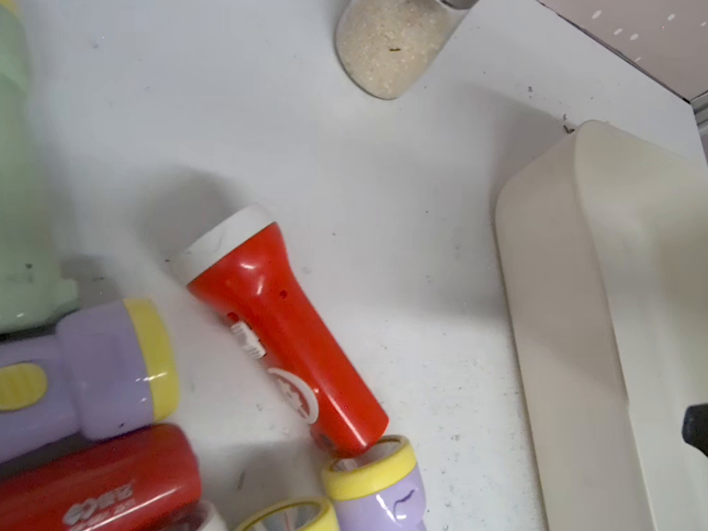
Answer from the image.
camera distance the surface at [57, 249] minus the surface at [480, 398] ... -10.5 centimeters
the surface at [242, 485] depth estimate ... 20.4 centimeters
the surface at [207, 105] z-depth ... 25.2 centimeters
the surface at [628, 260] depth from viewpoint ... 45.0 centimeters
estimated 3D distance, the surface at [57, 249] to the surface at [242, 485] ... 12.5 centimeters
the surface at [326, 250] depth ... 26.6 centimeters
